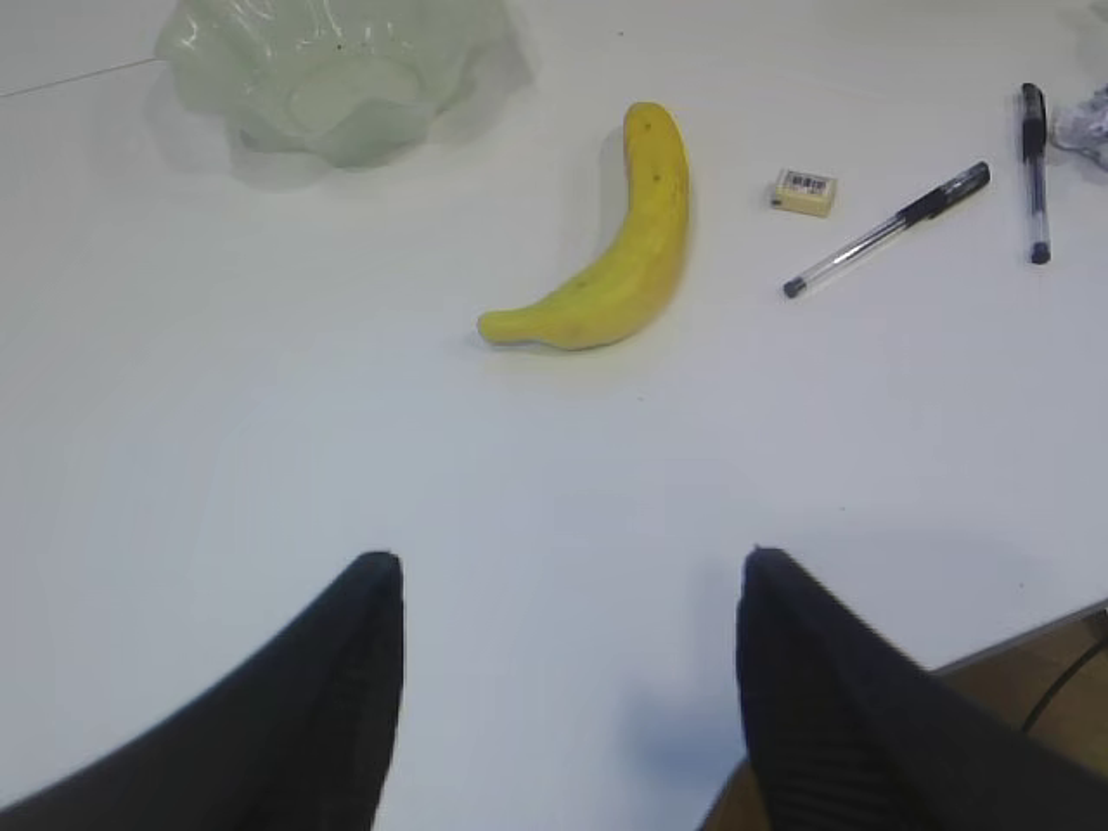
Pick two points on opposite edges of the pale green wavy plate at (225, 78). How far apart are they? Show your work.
Real size ≈ 19.4 cm
Opposite edges: (177, 84), (476, 84)
Size in pixels = 476 − 177 = 299 px
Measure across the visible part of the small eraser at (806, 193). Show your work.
Real size ≈ 3.3 cm
Opposite edges: (774, 188), (834, 198)
Size in pixels = √((834 − 774)² + (198 − 188)²) = 61 px
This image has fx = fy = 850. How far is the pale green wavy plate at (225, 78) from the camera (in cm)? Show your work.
Depth = focal length × real size ÷ size in pixels = 850 × 19.4 ÷ 299 = 55.2 cm
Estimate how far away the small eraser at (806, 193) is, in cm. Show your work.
Depth = focal length × real size ÷ size in pixels = 850 × 3.3 ÷ 61 = 46.0 cm
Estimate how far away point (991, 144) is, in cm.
50.5
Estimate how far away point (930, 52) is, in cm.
56.2
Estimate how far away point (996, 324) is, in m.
0.43
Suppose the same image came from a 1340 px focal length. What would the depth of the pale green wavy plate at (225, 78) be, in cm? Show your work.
Depth = focal length × real size ÷ size in pixels = 1340 × 19.4 ÷ 299 = 86.9 cm
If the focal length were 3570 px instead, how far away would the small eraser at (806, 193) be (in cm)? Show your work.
Depth = focal length × real size ÷ size in pixels = 3570 × 3.3 ÷ 61 = 193.1 cm
